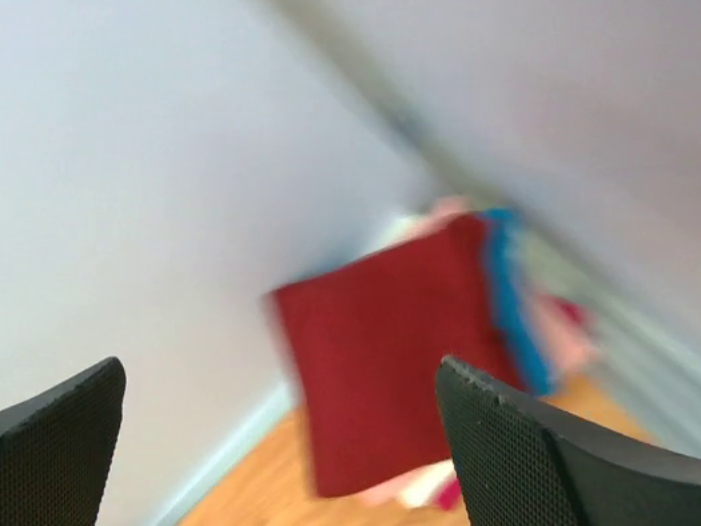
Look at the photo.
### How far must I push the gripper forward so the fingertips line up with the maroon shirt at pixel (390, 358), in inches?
~7.7in

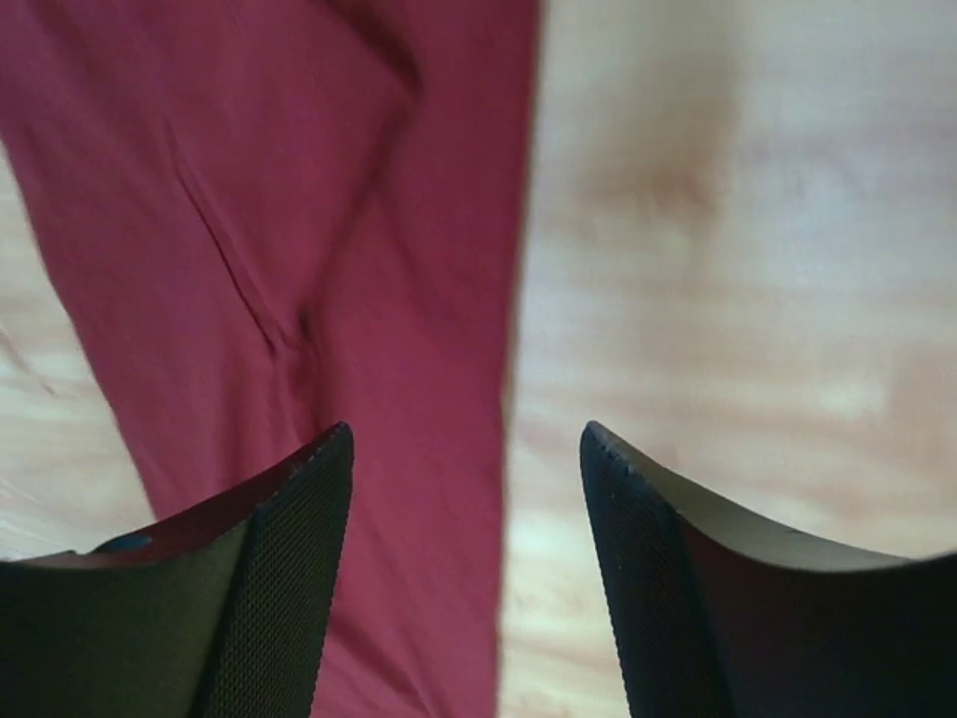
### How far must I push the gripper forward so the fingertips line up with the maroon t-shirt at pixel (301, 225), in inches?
~4.0in

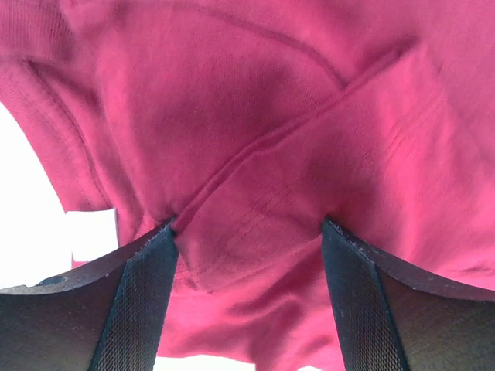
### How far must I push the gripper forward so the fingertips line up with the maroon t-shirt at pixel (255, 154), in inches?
~0.7in

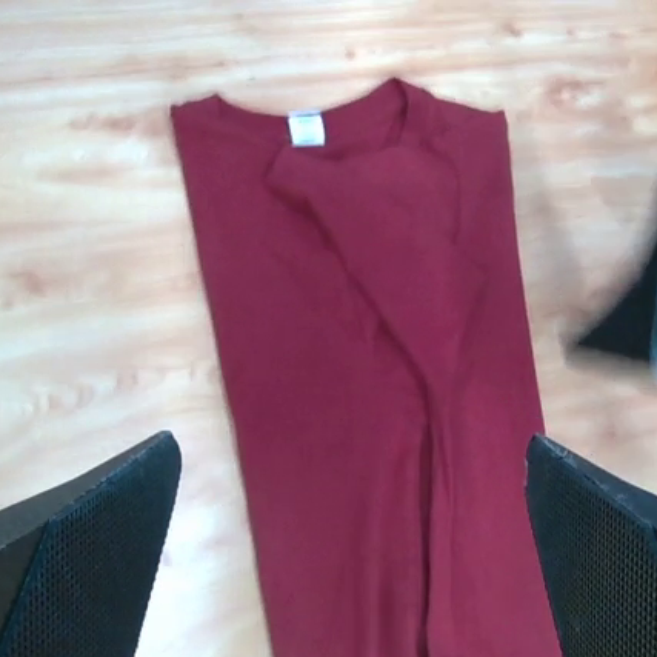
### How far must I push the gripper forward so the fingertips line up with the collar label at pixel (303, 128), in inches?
~14.2in

